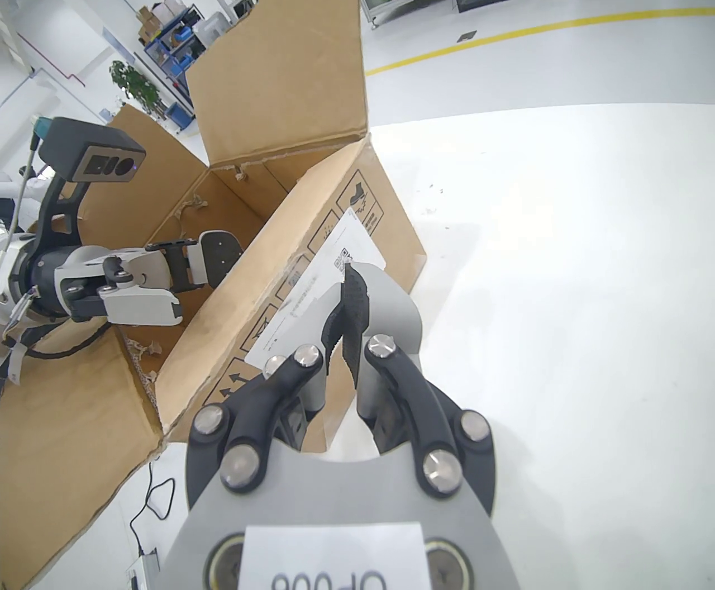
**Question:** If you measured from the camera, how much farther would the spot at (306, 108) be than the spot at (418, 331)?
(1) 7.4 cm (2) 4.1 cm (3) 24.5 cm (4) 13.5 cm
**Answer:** (4)

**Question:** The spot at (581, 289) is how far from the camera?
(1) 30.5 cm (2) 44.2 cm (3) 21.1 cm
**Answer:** (3)

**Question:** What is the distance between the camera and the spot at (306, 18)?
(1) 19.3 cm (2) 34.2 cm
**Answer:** (1)

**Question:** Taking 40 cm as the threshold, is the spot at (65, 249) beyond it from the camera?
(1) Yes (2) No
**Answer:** (2)

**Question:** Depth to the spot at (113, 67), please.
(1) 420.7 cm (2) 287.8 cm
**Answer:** (1)

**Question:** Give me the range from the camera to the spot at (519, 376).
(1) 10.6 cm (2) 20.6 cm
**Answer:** (2)

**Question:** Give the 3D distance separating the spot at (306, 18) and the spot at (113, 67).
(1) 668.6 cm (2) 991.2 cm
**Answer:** (1)

